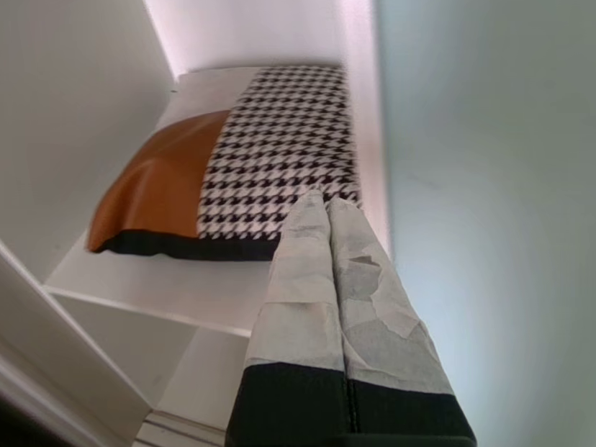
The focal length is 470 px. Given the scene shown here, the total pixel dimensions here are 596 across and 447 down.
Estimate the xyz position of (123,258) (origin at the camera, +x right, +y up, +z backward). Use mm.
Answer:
(-268, -55, -706)

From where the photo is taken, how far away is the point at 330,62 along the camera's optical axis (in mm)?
816

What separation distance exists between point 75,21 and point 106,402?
2.295 ft

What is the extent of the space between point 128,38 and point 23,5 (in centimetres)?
19.4

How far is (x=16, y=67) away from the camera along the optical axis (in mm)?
639

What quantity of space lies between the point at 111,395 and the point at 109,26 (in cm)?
69.8

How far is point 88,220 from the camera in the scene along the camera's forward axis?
0.779 meters

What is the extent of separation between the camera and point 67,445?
40.28 inches

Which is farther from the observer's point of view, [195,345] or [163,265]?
[195,345]

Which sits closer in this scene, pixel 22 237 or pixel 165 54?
pixel 22 237

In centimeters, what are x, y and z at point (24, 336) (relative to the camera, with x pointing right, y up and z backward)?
(-43.4, -17.9, -71.6)

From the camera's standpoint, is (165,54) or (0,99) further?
(165,54)

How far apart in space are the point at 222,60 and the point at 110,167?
289mm

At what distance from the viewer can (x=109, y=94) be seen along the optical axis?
0.794 m

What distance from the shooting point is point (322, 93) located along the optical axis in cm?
71.2

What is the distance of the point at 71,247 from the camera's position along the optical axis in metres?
0.749

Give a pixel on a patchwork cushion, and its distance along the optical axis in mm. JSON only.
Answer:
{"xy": [244, 169], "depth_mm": 600}

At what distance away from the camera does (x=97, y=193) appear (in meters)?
0.788
